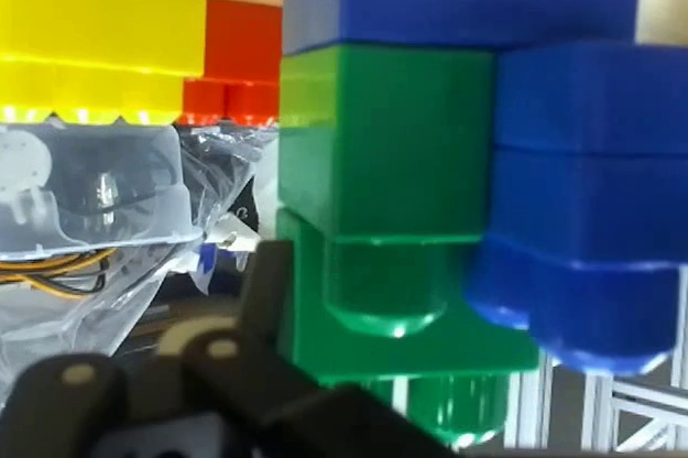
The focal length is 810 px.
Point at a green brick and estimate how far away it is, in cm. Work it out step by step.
Pixel: (388, 107)
Opposite edges: (383, 243), (388, 48)
Apparent size = √((388 − 383)² + (243 − 48)²) = 195 px
Real size ≈ 3.7 cm
Distance = focal length × real size / apparent size = 810 × 3.7 / 195 = 15.4 cm
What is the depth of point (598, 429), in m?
1.126
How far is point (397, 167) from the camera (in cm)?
15.5
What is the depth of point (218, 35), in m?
0.380
